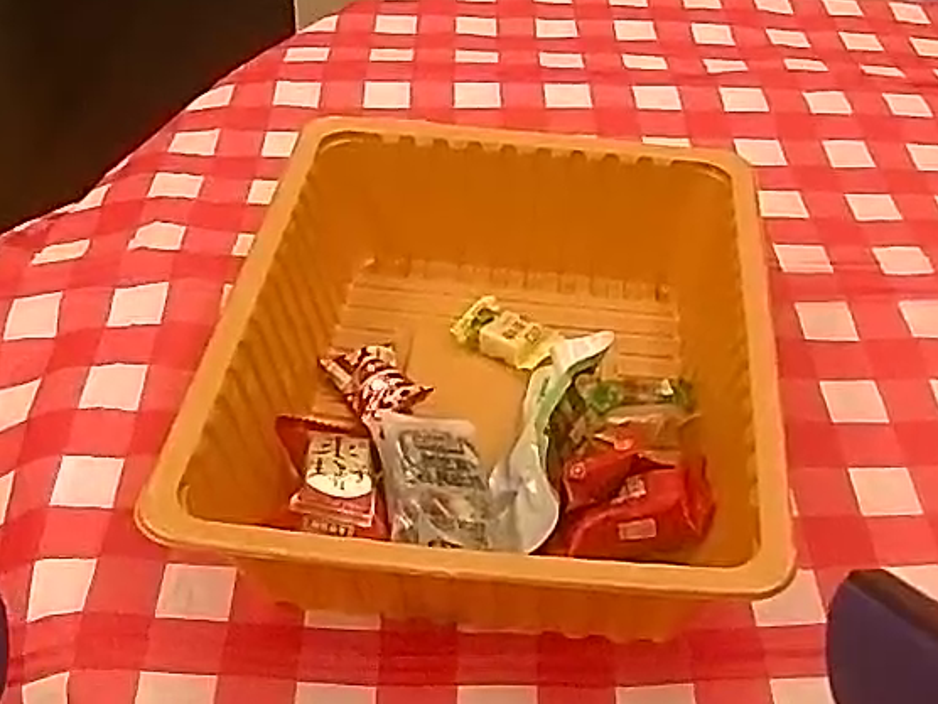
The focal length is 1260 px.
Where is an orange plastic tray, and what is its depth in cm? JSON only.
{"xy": [390, 222], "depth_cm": 61.3}
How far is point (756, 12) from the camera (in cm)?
87.6
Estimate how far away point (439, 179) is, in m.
0.602
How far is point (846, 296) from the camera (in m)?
0.600
